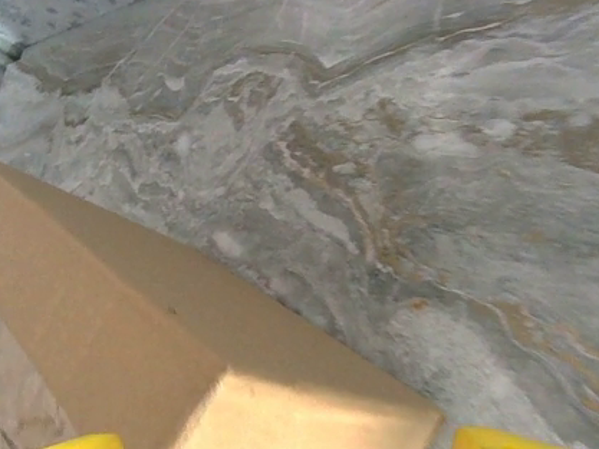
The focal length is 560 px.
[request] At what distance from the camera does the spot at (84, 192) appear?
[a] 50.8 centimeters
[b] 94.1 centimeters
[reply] a
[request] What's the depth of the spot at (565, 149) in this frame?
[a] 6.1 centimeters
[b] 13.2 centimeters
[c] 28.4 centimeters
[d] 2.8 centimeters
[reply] c
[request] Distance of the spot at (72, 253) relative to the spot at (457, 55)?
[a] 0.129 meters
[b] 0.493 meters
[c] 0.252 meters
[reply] c
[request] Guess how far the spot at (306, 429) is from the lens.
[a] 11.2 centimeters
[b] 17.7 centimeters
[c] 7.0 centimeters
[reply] b
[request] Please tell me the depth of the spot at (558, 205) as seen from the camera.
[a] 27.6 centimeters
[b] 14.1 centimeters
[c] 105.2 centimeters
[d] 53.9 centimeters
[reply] a
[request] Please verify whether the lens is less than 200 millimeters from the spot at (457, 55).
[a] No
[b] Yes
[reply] a
